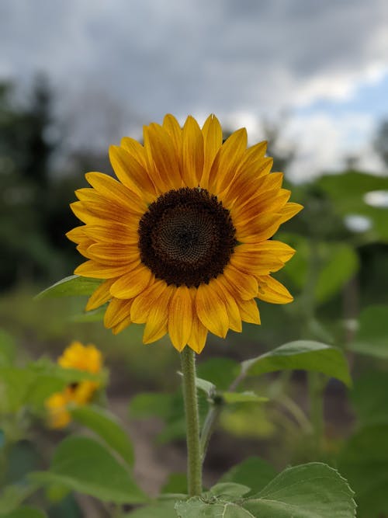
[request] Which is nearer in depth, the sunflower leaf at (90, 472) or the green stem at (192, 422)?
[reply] the green stem
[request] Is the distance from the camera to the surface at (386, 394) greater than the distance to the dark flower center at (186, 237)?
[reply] yep
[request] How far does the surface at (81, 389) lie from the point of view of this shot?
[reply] approximately 0.986 metres
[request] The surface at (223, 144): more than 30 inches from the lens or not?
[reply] nope
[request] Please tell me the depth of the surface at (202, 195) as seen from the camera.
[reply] approximately 0.614 metres
